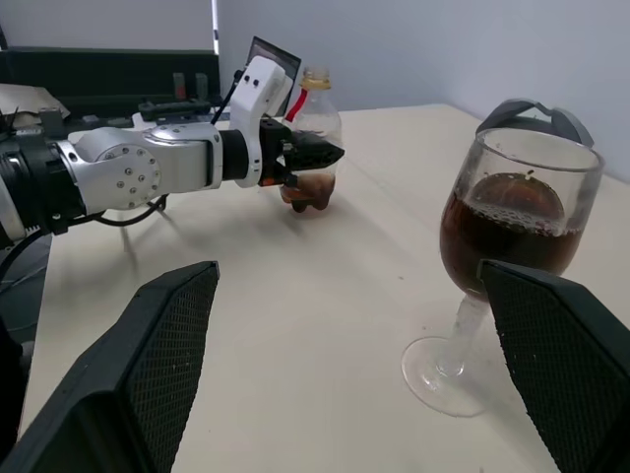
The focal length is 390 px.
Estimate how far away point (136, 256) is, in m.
0.396
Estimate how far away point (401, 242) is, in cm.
45.7
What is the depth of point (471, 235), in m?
0.209
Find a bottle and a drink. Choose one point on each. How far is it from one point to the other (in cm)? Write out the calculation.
Bottle: pixel (313, 113), depth ≈ 44.5 cm
Drink: pixel (508, 221), depth ≈ 19.4 cm
Difference across the image ≈ 16.4 cm
Depth difference = 44.5 - 19.4 = 25.1 cm
Total distance = √(difference across the image² + depth difference²) = √(16.4² + 25.1²) = 30.0 cm
